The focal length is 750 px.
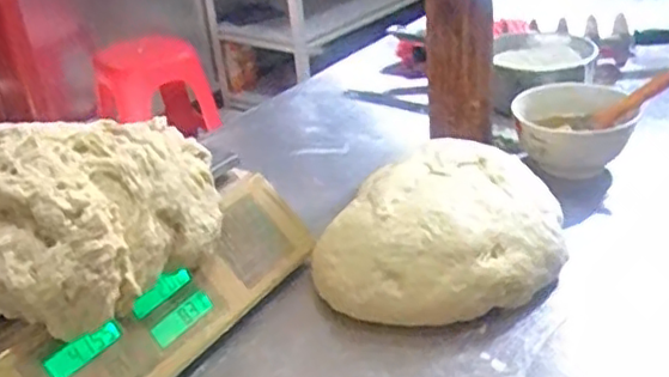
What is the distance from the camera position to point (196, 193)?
674 mm

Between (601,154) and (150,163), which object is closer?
(150,163)

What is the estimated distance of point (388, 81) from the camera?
129.0 cm

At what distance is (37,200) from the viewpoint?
0.581 m

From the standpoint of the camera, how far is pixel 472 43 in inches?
34.57

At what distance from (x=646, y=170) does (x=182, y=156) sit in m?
0.569

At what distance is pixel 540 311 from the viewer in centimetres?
69.3

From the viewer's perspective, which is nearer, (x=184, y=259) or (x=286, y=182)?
(x=184, y=259)

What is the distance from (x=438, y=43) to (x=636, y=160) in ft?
0.957

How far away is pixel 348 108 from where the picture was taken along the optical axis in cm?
118.5

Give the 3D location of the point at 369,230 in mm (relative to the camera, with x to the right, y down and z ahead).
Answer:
(33, 39, 701)

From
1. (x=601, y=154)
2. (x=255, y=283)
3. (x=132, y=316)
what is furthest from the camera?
(x=601, y=154)

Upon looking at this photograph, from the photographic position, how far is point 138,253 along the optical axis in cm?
61.9

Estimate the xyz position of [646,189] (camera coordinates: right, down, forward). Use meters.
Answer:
(0.372, 0.001, 0.876)

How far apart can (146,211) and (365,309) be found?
0.213m

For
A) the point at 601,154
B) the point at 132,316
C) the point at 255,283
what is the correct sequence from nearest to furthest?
the point at 132,316 < the point at 255,283 < the point at 601,154

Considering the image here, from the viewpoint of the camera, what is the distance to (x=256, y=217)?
0.762 meters

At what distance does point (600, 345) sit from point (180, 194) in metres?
0.389

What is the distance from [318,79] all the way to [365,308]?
691mm

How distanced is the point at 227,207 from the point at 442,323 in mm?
242

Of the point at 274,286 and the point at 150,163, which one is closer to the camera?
the point at 150,163

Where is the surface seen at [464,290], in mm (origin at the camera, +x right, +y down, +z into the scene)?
(117, 91, 667)

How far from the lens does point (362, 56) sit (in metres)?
1.345
